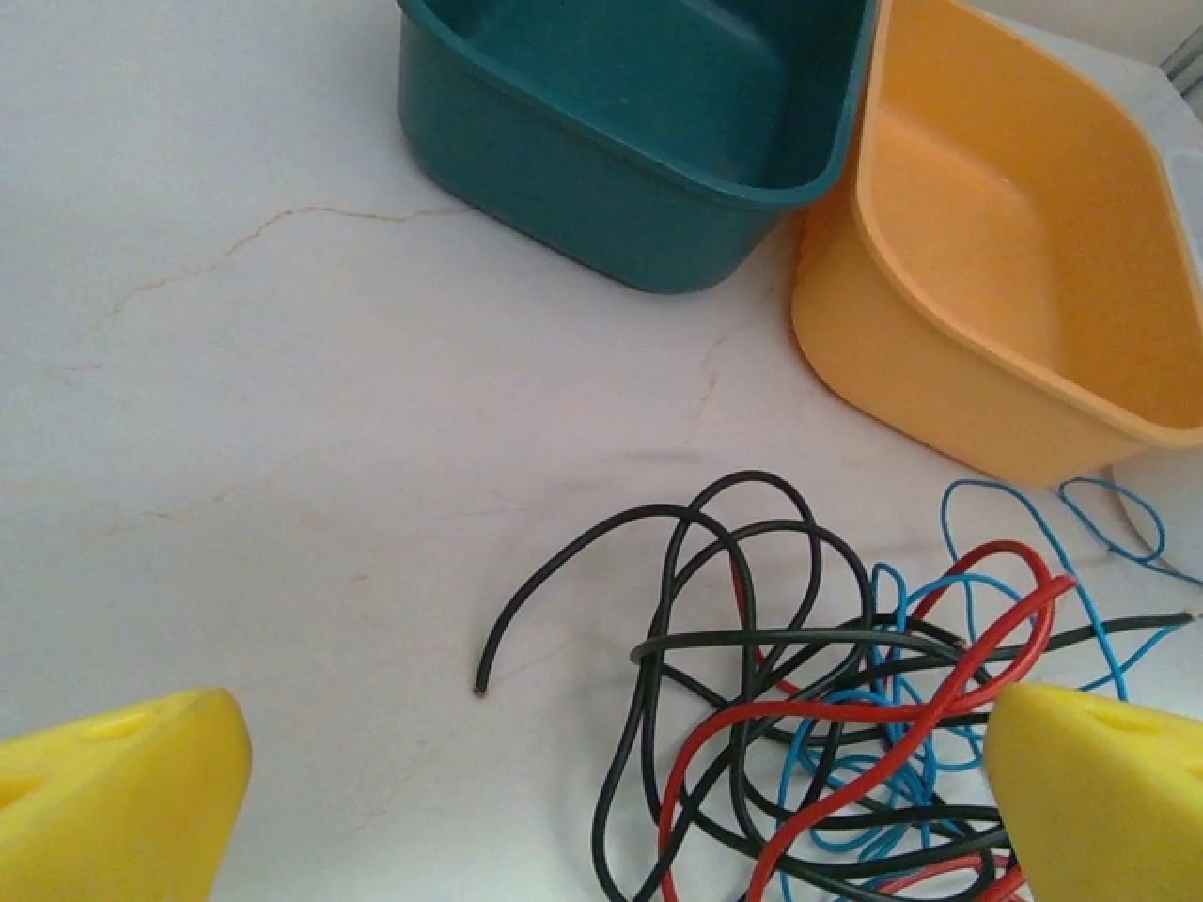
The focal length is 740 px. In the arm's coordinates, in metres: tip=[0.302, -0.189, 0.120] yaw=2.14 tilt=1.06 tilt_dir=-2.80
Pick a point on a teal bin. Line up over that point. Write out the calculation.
Teal bin: pixel (621, 158)
Spot straight below the gripper: (451, 814)
Gap right in the picture: about 0.020 m
Gap up in the picture: about 0.174 m
Picture right, in the arm's axes = (cos(yaw), sin(yaw)) = (cos(2.14), sin(2.14)) = (-0.539, 0.842)
Picture up, in the arm's axes = (-sin(yaw), cos(yaw)) = (-0.842, -0.539)
Move = gap right * picture right + gap up * picture up = 0.020 * (-0.539, 0.842) + 0.174 * (-0.842, -0.539) = (-0.157, -0.077) m
Target = tip + move = (0.302, -0.189) + (-0.157, -0.077) = (0.145, -0.266) m
Length of the move = sqrt((-0.157)^2 + (-0.077)^2) = 0.175 m
Lined up already (within 0.02 m)? 0.175 >= 0.02, so no
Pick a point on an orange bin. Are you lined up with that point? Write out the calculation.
Orange bin: pixel (997, 295)
Spot straight below the gripper: (451, 814)
Gap right in the picture: about 0.243 m
Gap up in the picture: about 0.239 m
Picture right, in the arm's axes = (cos(yaw), sin(yaw)) = (cos(2.14), sin(2.14)) = (-0.539, 0.842)
Picture up, in the arm's axes = (-sin(yaw), cos(yaw)) = (-0.842, -0.539)
Move = gap right * picture right + gap up * picture up = 0.243 * (-0.539, 0.842) + 0.239 * (-0.842, -0.539) = (-0.332, 0.076) m
Target = tip + move = (0.302, -0.189) + (-0.332, 0.076) = (-0.030, -0.113) m
Length of the move = sqrt((-0.332)^2 + 0.076^2) = 0.341 m
Lined up (within 0.02 m)? 0.341 >= 0.02, so no
